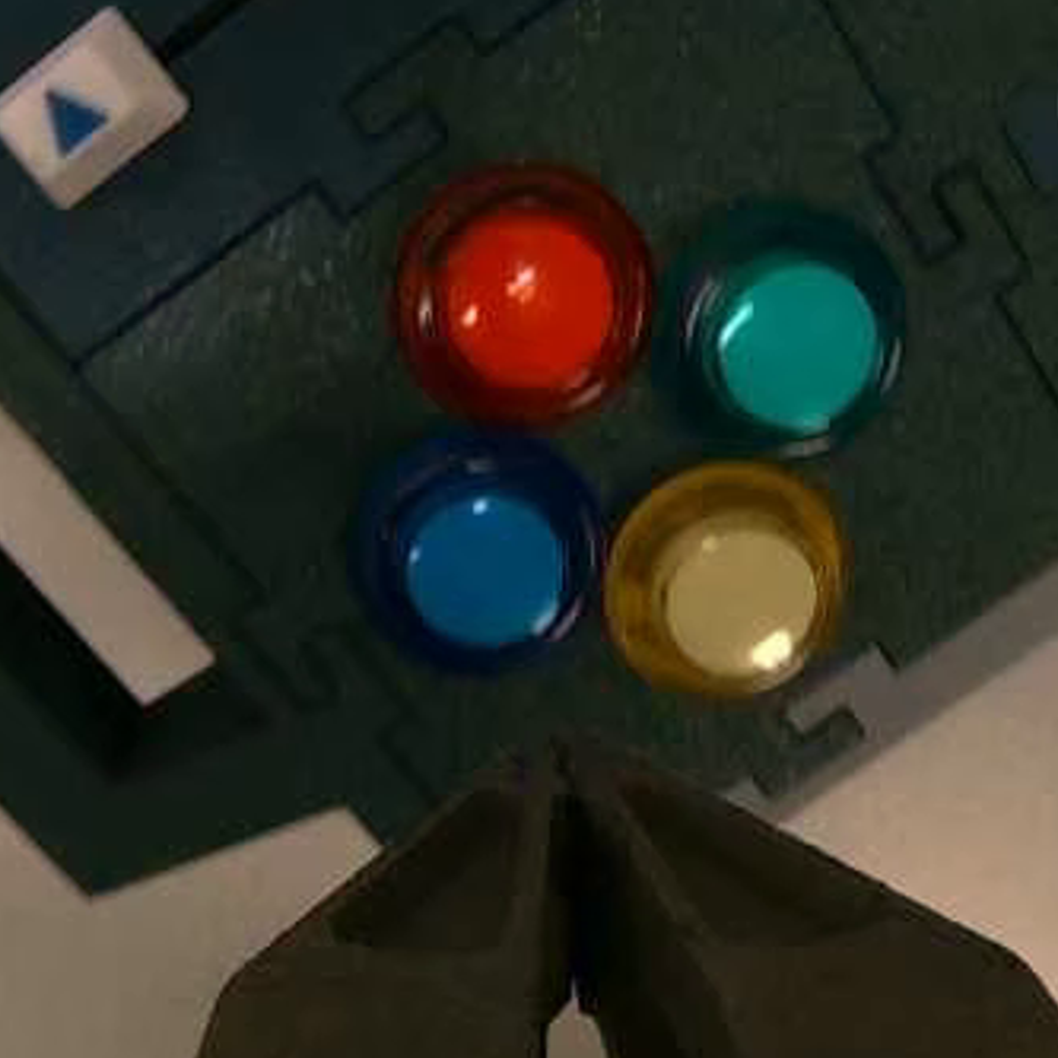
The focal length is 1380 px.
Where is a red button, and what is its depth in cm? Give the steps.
Location: (529, 303)
Edges: (524, 163), (524, 424)
Size in the image = 424 - 163 = 261 px
Real size ~ 3.1 cm
Distance = focal length * real size / size in the image = 1380 * 3.1 / 261 = 16.4 cm
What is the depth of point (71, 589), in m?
0.266
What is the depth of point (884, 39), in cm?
16.6
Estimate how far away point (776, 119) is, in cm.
16.7
